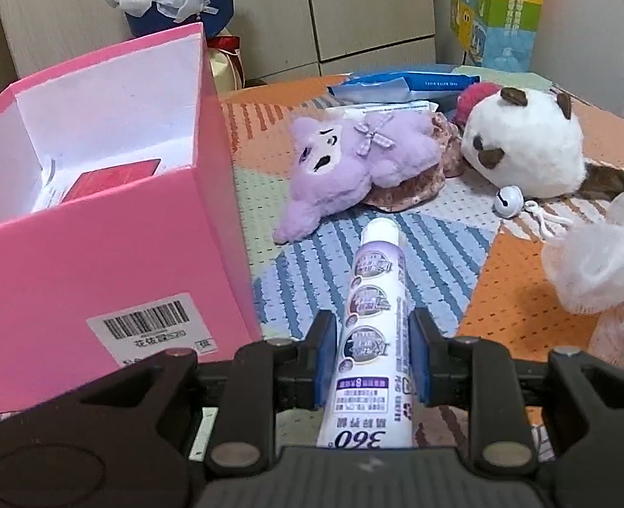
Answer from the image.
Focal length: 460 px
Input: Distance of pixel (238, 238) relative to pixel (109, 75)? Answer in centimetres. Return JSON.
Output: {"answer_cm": 24.1}
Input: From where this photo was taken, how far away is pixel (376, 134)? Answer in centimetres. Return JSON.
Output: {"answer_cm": 27.8}
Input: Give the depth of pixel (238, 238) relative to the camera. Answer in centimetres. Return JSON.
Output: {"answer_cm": 25.5}
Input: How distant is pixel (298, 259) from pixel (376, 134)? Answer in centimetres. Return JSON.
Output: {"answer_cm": 9.0}
